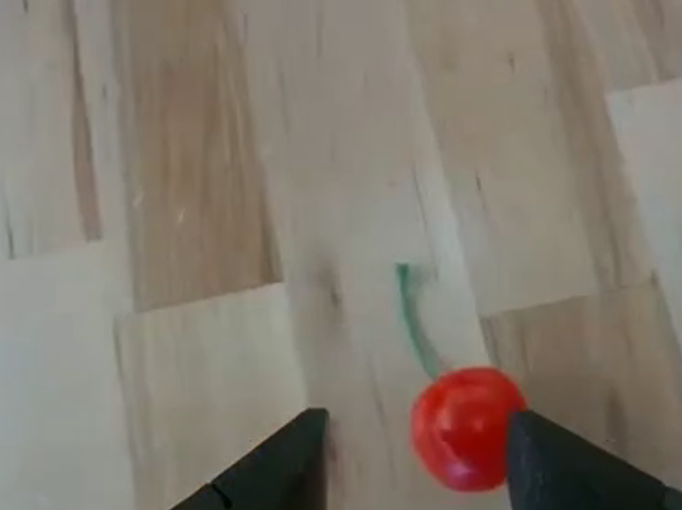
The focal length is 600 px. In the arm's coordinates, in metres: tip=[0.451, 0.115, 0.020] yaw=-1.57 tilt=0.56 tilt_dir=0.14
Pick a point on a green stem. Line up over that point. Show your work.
Green stem: at (413, 322)
Going straight down, the gripper lands at: (429, 442)
Error right in the picture ≈ -0.003 m
Error up in the picture ≈ 0.028 m
Picture right, in the arm's axes = (cos(yaw), sin(yaw)) = (cos(-1.57), sin(-1.57)) = (0.001, -1.000)
Picture up, in the arm's axes = (-sin(yaw), cos(yaw)) = (1.000, 0.001)
Move = error right × picture right + error up × picture up = -0.003 × (0.001, -1.000) + 0.028 × (1.000, 0.001) = (0.028, 0.003) m
New position = tip + move = (0.451, 0.115) + (0.028, 0.003) = (0.479, 0.118) m
Length of the move = √(0.028² + 0.003²) = 0.028 m
Lined up before the move (within 0.02 m)? 0.028 ≥ 0.02, so no
